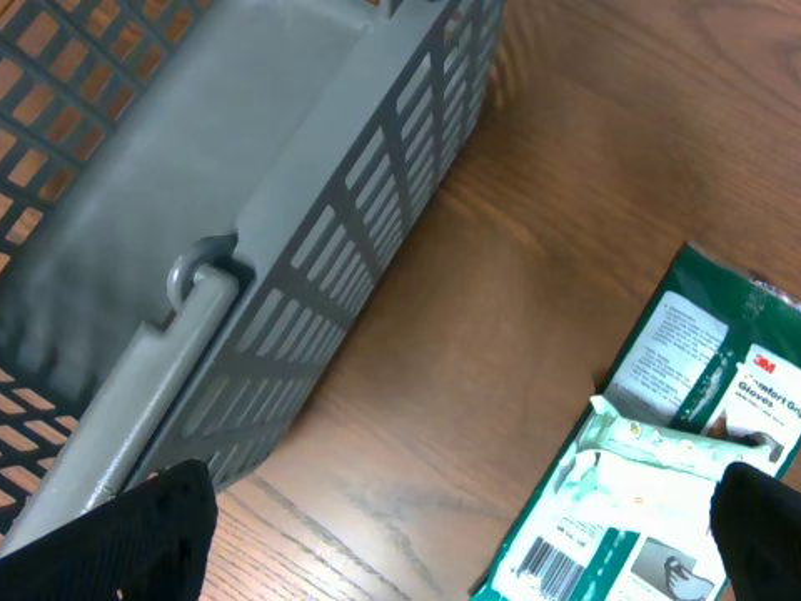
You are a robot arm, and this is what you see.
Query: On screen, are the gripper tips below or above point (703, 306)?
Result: Below.
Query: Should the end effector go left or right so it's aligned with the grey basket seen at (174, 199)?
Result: Left.
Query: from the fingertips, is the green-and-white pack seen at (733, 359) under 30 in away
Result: Yes.
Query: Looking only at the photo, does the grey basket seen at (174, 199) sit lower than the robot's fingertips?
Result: No.
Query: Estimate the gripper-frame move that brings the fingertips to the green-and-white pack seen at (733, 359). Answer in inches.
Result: Right: 8 in, then down: 5 in, then forward: 10 in.
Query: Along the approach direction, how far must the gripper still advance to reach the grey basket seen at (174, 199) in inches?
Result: Around 13 in.
